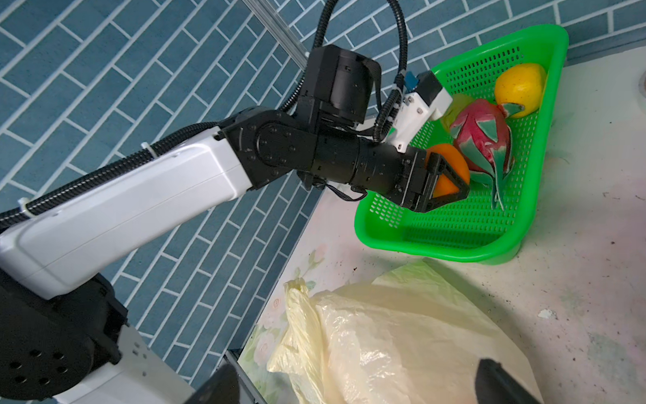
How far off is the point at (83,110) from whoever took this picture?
56.9 centimetres
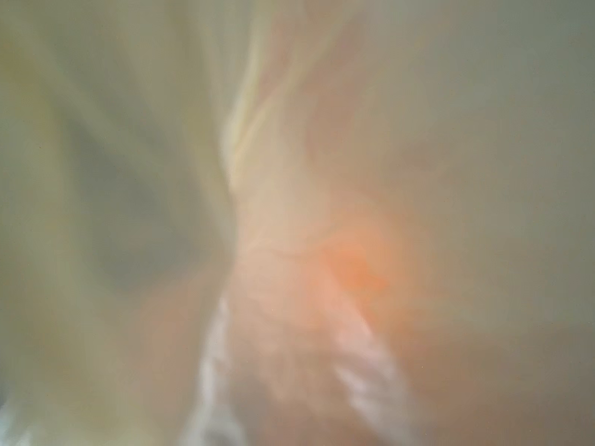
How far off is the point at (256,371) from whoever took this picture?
11.5 centimetres
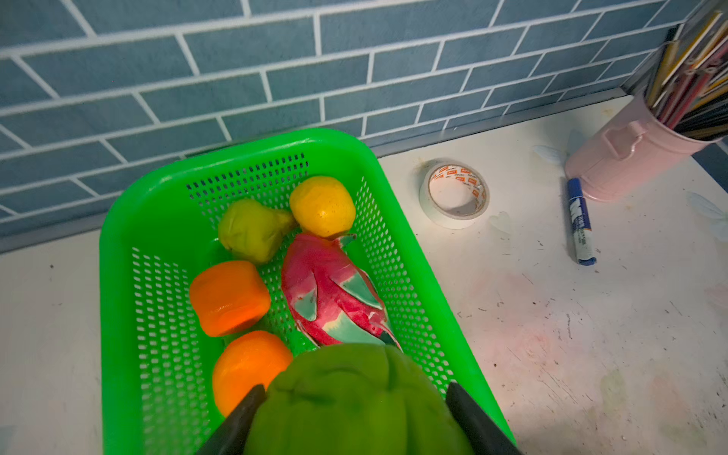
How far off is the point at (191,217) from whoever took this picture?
28.3 centimetres
